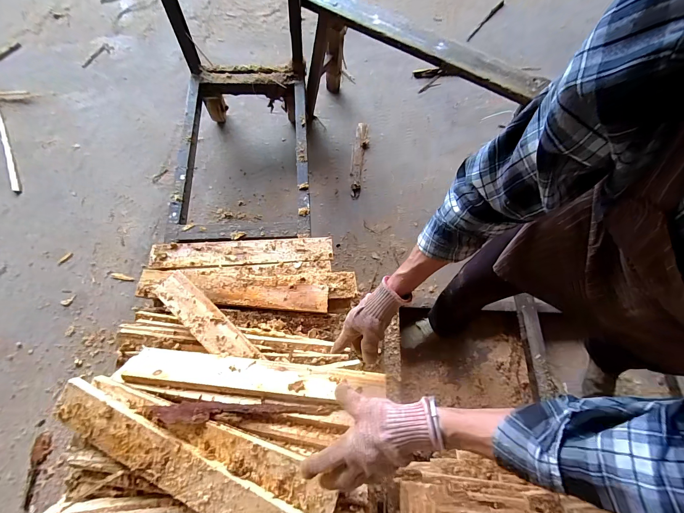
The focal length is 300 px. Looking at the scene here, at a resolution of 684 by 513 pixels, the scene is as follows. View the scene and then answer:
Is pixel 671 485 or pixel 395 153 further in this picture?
pixel 395 153

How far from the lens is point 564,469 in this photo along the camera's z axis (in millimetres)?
258

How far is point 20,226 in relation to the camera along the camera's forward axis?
109.5 centimetres

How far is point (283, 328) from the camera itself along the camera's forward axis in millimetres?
751

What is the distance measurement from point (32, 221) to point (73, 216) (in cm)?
13.7

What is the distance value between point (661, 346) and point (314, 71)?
1364 mm

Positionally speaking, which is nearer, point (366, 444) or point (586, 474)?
point (586, 474)

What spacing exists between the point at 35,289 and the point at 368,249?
1153 millimetres

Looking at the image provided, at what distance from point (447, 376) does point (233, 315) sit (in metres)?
0.694

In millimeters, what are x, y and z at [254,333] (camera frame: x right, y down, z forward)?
(-213, 187, 723)

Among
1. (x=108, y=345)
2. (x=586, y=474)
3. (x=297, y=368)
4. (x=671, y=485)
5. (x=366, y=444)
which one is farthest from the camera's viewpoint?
(x=108, y=345)

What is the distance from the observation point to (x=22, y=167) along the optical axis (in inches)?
47.08

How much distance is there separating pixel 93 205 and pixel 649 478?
1.548 meters

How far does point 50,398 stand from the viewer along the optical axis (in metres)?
0.877

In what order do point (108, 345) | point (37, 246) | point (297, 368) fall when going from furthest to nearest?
point (37, 246)
point (108, 345)
point (297, 368)

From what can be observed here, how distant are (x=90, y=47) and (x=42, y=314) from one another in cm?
143.6

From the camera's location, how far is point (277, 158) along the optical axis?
1282 millimetres

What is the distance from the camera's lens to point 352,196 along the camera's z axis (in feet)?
4.060

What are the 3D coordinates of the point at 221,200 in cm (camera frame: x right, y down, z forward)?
(-48.1, -22.4, 119.0)

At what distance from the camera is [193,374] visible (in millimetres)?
569

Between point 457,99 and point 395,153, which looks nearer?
point 395,153

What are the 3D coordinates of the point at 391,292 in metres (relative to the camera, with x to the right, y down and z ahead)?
(0.076, 0.056, 0.460)

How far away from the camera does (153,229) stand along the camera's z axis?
110.8cm
